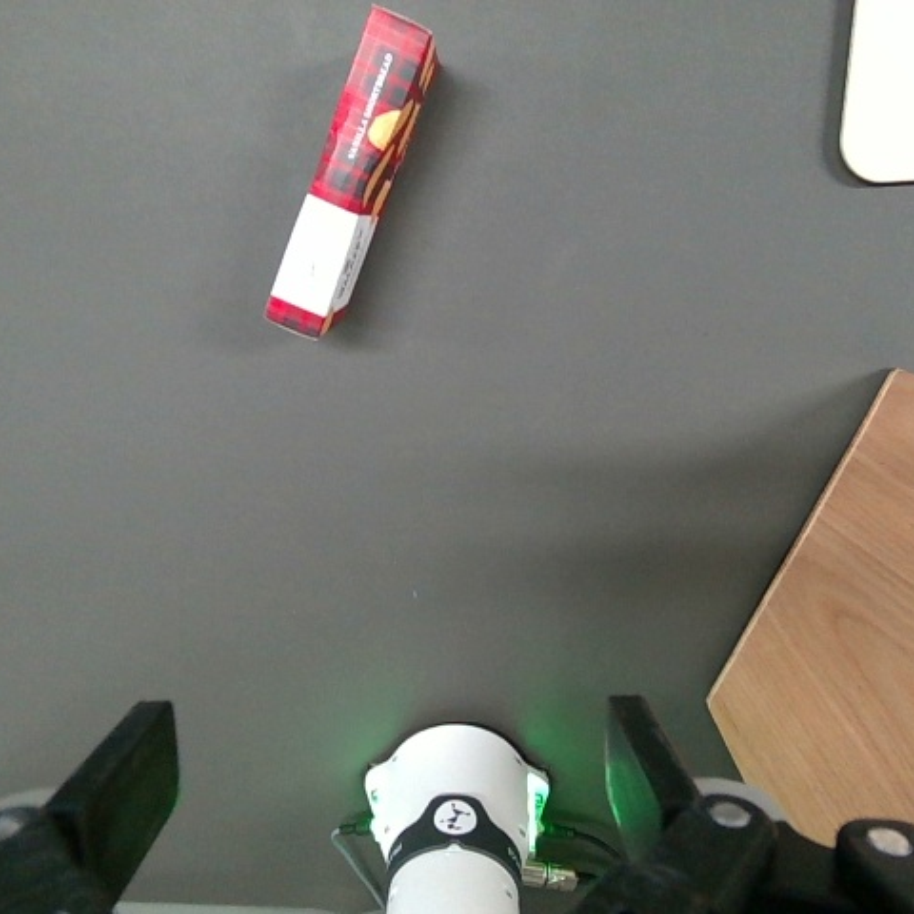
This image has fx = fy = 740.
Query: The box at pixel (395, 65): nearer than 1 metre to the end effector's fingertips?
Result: yes
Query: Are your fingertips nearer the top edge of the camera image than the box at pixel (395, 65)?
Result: no
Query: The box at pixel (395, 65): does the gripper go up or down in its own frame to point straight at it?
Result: up
